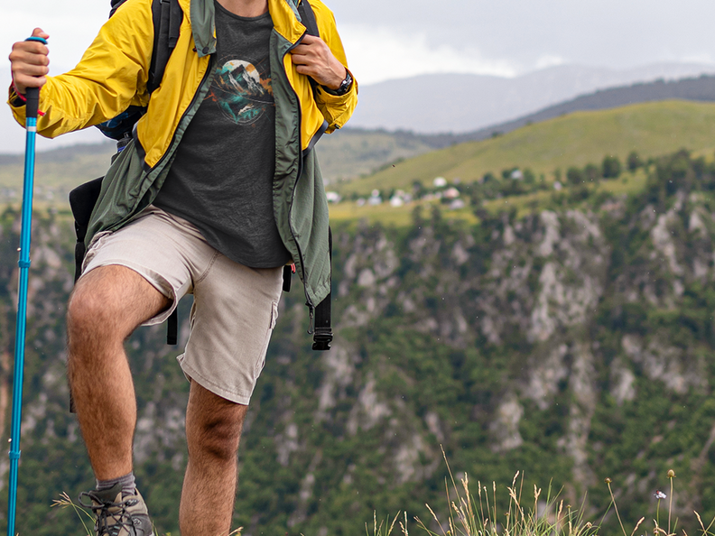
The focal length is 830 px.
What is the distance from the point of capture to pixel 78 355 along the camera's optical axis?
11.4ft

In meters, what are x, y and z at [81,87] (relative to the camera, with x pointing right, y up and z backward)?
(-1.16, 0.77, -3.70)

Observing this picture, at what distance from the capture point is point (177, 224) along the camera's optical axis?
3934 millimetres

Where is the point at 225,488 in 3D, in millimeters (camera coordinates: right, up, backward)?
(-684, -1162, -4568)

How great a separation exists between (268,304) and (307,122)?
3.04 feet

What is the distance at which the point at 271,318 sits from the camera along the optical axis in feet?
14.2

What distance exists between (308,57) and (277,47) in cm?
17

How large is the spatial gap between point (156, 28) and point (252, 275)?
122 cm

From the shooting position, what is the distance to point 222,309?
4141mm

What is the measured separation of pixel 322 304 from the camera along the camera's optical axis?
4273 mm

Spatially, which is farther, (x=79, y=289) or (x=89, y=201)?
(x=89, y=201)

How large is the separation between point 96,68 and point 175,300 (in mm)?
1065

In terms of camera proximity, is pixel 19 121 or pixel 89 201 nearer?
pixel 19 121

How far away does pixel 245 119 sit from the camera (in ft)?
13.0

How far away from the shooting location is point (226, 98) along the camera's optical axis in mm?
3940

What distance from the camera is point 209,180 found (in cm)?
397

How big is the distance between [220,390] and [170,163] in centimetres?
116

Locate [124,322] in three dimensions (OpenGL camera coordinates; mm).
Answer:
(-922, -215, -3499)

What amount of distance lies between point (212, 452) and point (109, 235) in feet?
4.31

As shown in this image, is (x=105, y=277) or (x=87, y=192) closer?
(x=105, y=277)

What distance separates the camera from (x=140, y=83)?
3915mm
